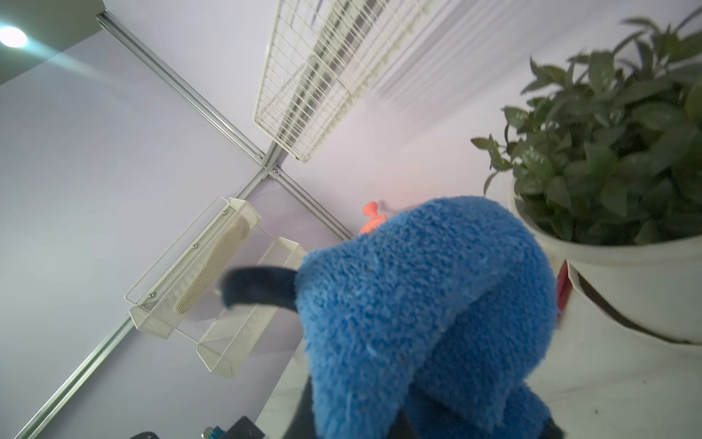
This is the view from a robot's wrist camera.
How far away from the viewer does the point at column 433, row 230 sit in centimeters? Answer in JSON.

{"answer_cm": 7.1}

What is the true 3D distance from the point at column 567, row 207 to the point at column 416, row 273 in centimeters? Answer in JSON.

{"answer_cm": 16.2}

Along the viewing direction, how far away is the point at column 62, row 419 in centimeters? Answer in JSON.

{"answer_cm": 52.3}

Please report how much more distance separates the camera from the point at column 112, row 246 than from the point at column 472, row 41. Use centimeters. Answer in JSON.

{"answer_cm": 31.9}

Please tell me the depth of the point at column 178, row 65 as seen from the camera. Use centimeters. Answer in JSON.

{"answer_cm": 67.1}

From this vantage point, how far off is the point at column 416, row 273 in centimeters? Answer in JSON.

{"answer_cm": 6.6}

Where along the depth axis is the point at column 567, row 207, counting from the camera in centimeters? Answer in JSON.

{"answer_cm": 16.3}

